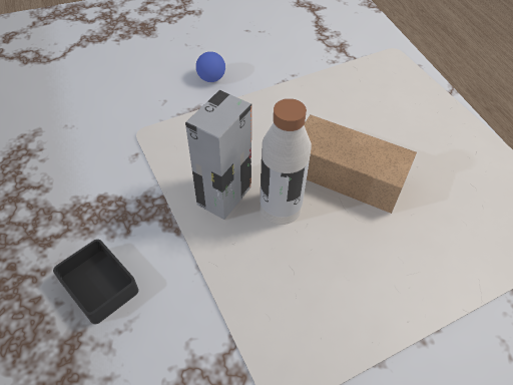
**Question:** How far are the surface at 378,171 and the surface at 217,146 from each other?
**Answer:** roughly 19.0 cm

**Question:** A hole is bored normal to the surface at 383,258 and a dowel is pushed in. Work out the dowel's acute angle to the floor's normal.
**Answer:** roughly 0 deg

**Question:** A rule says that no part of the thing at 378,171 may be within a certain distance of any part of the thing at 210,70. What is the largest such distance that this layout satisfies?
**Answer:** roughly 16.1 cm

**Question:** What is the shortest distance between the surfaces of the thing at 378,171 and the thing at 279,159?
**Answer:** roughly 2.7 cm

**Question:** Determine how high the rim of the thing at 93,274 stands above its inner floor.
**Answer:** roughly 2.0 cm

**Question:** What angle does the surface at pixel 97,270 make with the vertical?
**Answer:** roughly 90 deg

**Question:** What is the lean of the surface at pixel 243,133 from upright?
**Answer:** roughly 0 deg

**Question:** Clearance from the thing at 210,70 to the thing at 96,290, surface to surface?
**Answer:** roughly 28.7 cm

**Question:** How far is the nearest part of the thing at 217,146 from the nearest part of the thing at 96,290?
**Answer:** roughly 11.0 cm

